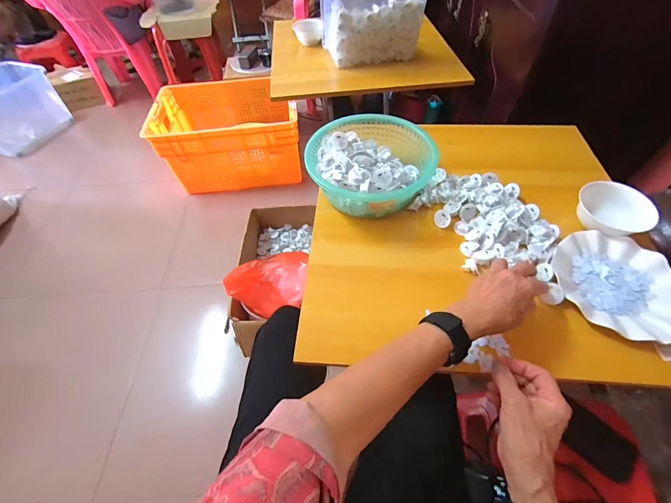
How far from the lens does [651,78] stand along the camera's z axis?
37.76 inches

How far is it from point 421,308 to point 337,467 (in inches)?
11.25

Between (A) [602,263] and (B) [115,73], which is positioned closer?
(A) [602,263]

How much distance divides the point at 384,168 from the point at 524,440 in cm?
42.9

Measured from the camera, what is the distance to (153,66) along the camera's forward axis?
5.729 ft

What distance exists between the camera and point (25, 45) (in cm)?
180.9

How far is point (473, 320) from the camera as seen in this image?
34.7cm

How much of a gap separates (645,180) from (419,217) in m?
1.000

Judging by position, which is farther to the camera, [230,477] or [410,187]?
[410,187]

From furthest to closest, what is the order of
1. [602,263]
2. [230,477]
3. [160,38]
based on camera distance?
1. [160,38]
2. [602,263]
3. [230,477]

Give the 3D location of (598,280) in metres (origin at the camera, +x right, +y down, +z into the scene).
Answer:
(0.420, 0.046, 0.487)

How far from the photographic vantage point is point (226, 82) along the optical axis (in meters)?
1.393

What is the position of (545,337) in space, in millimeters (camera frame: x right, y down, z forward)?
(301, 123, 436)

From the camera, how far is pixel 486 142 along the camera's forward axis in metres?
0.738

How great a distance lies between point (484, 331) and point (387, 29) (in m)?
0.933

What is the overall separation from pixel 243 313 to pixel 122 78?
6.967 ft

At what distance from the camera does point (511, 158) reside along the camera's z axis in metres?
0.720

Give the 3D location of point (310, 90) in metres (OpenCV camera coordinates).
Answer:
(-0.082, -0.528, 0.996)

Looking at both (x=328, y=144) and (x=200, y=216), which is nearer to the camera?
(x=328, y=144)

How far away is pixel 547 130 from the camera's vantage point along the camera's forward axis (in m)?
0.710

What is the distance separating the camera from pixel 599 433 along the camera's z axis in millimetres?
553

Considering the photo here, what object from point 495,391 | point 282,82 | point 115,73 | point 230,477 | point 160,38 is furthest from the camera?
point 115,73

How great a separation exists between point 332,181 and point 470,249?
0.887 ft
